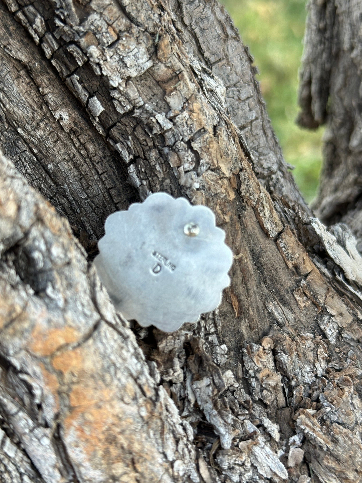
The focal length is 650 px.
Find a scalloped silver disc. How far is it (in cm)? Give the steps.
Location: (163, 261)
Edge pixels: (108, 217), (217, 305)
Size in the image = √((217 − 108)² + (305 − 217)²) = 140 px
Physical size ≈ 3.1 cm
Distance = focal length × physical size / size in the image = 650 × 3.1 / 140 = 14.4 cm
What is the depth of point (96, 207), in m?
0.163
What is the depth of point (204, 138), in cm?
15.4
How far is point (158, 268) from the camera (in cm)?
14.4
